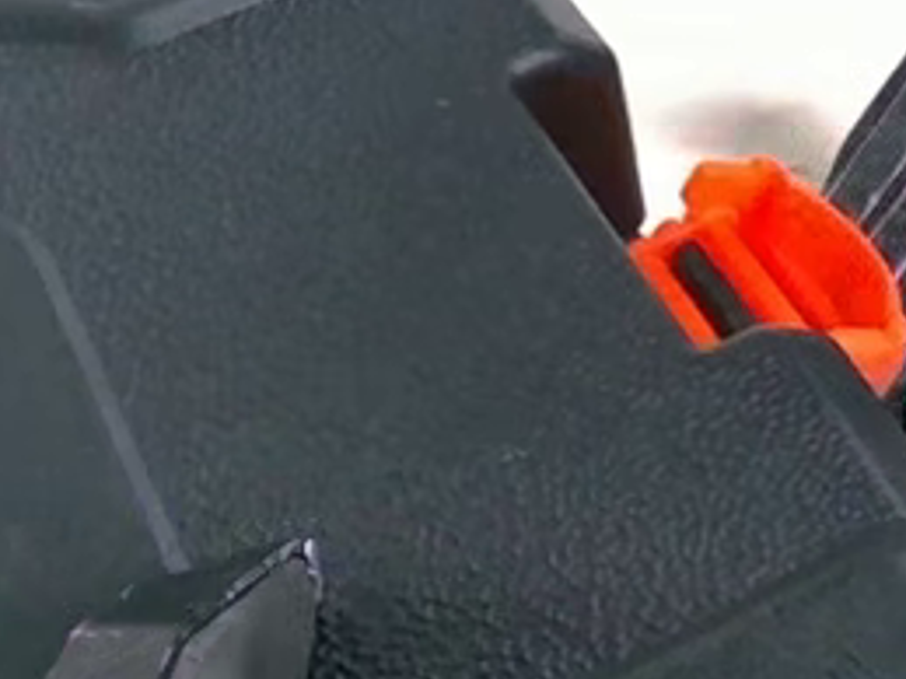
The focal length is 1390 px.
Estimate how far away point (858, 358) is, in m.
0.127
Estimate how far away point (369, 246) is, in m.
0.118
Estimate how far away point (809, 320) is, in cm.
13.3
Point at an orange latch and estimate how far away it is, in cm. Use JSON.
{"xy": [757, 253], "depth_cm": 13.5}
